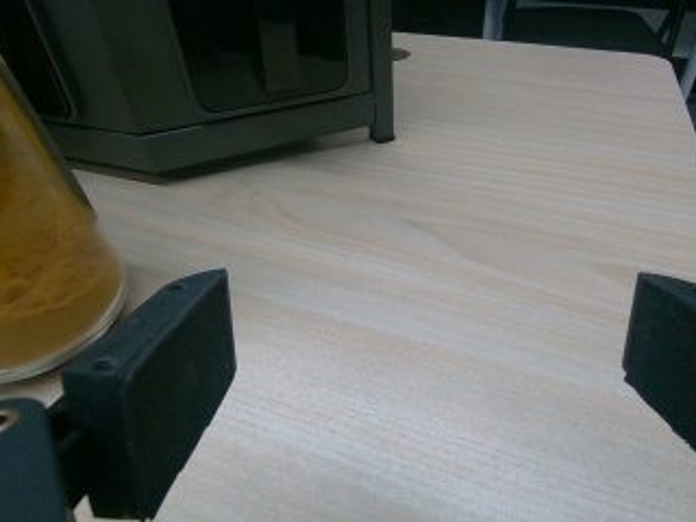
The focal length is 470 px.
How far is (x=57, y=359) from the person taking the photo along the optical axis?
0.369 ft

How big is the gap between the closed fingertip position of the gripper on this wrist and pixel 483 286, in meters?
0.031

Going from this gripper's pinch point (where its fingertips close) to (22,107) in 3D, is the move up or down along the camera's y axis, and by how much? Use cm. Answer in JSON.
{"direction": "up", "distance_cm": 3.9}

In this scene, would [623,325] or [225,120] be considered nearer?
[623,325]

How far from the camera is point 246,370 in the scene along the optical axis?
0.114 m

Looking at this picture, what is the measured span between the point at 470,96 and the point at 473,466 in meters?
0.219

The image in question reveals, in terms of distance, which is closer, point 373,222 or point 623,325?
point 623,325

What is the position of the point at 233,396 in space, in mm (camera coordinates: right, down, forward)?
(-25, 30, 108)

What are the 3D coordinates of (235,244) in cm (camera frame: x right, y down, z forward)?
(-3.6, -0.5, 15.5)

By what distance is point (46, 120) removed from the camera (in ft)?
0.622

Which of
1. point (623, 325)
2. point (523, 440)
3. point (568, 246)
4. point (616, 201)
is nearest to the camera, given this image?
point (523, 440)

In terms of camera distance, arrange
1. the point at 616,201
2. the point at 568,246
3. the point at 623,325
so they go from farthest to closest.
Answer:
the point at 616,201 → the point at 568,246 → the point at 623,325

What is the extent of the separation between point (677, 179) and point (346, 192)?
13.1 centimetres

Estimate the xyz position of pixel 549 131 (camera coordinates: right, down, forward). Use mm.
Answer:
(96, -62, 218)

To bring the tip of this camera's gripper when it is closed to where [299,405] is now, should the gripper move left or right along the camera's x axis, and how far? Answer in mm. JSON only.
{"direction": "left", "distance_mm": 28}

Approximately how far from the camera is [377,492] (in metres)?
0.089

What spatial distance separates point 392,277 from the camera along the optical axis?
0.139m

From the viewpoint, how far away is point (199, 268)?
0.483 feet

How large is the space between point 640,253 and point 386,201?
0.086m

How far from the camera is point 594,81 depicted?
0.275m

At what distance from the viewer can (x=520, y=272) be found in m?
0.137

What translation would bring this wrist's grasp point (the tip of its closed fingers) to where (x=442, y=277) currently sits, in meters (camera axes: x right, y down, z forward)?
(0.010, -0.002, 0.026)

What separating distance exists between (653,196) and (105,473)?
0.188m

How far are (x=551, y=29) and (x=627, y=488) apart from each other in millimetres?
1253

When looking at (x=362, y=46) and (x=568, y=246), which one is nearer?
(x=568, y=246)

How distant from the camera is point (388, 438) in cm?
9.7
